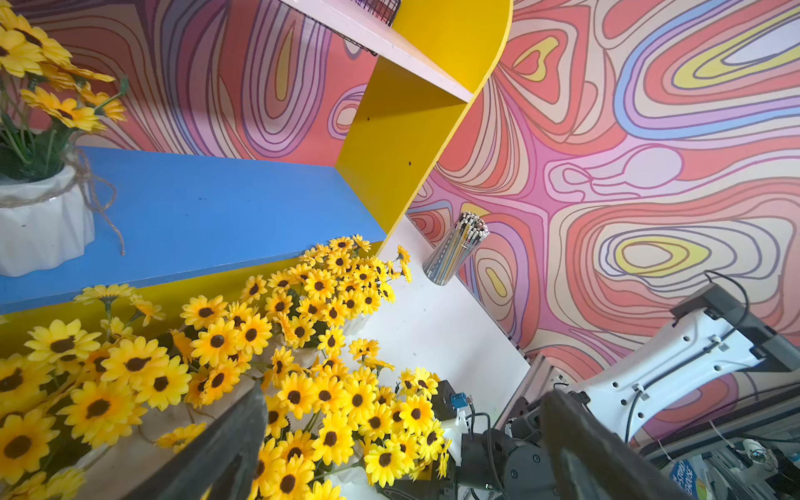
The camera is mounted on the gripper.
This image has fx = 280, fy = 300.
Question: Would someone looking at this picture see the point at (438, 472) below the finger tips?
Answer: Yes

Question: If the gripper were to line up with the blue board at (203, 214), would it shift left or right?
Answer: Left

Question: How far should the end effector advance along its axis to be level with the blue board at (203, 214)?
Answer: Approximately 26.6 centimetres

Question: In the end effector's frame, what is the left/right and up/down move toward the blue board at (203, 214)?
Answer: 24.7 centimetres to the left, 3.7 centimetres down

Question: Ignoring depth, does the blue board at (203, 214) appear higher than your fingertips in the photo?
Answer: Yes

